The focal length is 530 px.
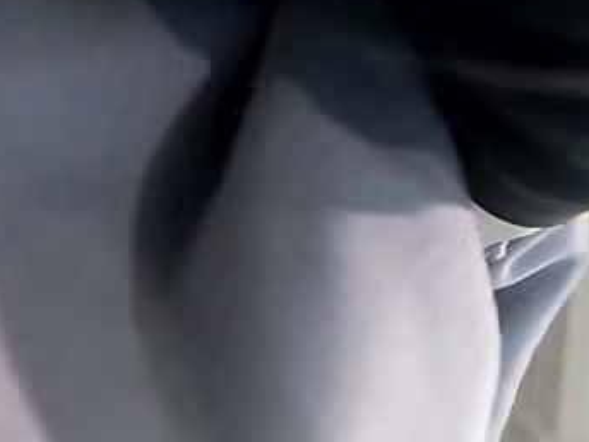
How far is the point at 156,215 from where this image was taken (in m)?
0.07

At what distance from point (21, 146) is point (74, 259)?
0.01 m

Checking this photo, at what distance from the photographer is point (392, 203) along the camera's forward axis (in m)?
0.07

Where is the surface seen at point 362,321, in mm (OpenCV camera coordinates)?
(9, 13, 70)

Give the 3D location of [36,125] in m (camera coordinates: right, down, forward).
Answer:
(-0.028, -0.011, 0.064)

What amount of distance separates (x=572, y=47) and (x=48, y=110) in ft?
0.20

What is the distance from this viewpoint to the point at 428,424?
3.13 inches

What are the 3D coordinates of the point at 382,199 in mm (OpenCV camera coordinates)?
(12, -3, 73)

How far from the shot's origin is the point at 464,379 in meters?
0.08

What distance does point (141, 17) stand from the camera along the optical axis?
0.226ft

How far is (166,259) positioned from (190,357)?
0.01 m

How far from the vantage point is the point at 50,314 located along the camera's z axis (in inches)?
2.51

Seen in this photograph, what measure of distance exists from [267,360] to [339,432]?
13 millimetres

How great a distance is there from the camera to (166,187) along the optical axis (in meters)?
0.07

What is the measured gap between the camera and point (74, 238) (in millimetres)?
66

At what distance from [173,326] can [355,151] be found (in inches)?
1.30

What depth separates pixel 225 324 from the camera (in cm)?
6.9

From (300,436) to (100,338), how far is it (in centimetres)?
2.7
